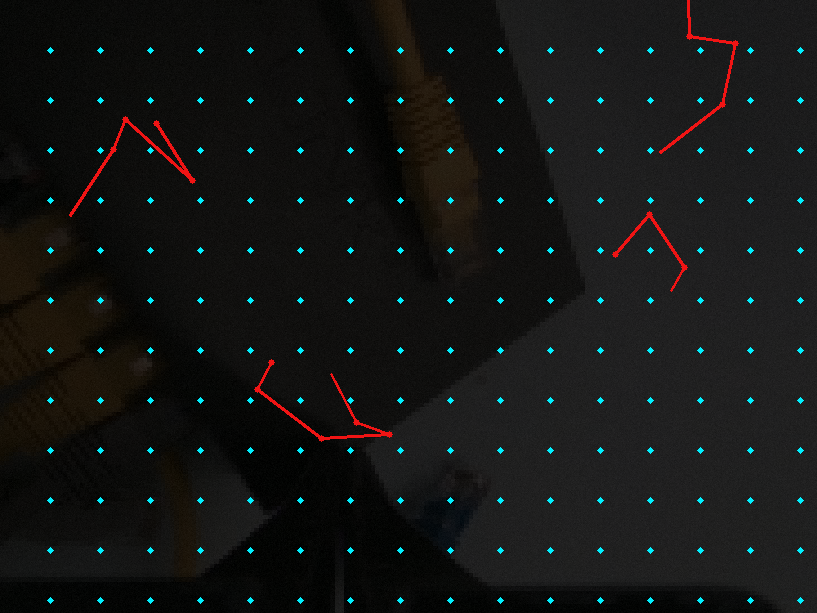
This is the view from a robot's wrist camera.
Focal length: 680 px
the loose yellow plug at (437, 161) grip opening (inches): 0.6
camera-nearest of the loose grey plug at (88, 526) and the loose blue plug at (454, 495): loose grey plug
